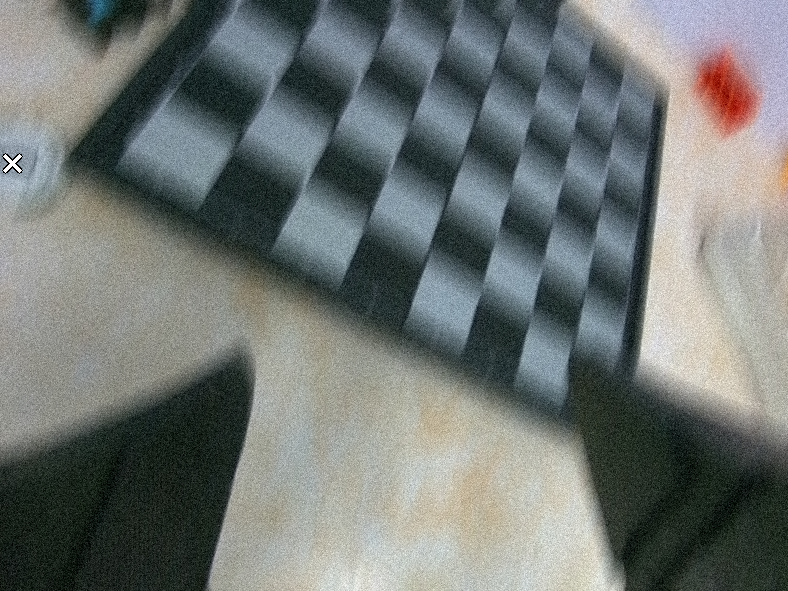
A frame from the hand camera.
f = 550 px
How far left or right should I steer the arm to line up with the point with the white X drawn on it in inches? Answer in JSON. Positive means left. {"left_in": 6.4}
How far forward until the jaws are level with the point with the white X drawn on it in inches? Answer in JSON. {"result_in": 3.9}
